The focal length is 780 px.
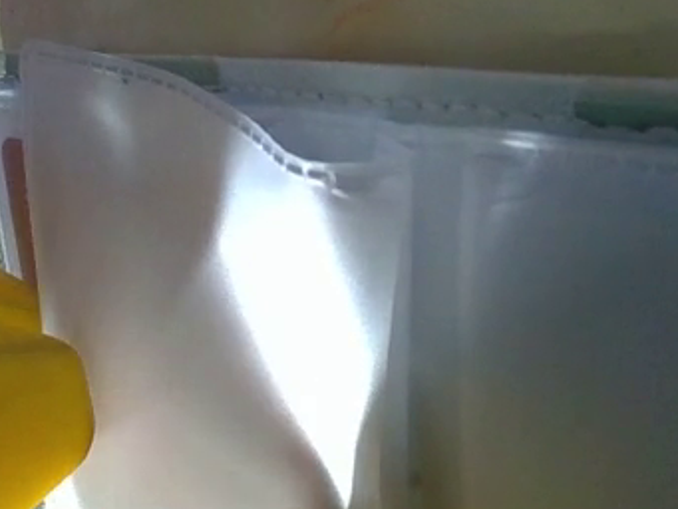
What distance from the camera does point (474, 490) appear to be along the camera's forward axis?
76mm

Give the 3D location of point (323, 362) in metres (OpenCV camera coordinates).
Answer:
(-0.002, 0.012, 0.082)

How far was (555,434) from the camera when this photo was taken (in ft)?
0.23

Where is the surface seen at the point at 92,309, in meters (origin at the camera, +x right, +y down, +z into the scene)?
(-0.034, 0.007, 0.104)

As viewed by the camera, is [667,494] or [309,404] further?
[309,404]

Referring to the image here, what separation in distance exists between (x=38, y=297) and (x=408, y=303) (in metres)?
0.06

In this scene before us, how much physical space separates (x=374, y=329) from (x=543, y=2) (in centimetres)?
3.3

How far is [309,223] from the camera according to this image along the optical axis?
7.7 centimetres

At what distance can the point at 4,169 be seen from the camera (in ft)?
0.39

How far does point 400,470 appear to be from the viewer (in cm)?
8.0

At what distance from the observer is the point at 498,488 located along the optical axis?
0.07 meters

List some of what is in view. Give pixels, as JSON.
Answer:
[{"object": "clear sleeve", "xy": [255, 325]}]

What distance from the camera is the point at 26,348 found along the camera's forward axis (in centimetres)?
9.3

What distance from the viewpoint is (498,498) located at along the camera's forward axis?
0.07 m

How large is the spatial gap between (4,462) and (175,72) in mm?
50

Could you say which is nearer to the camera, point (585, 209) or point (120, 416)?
point (585, 209)

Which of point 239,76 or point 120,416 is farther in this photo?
point 120,416
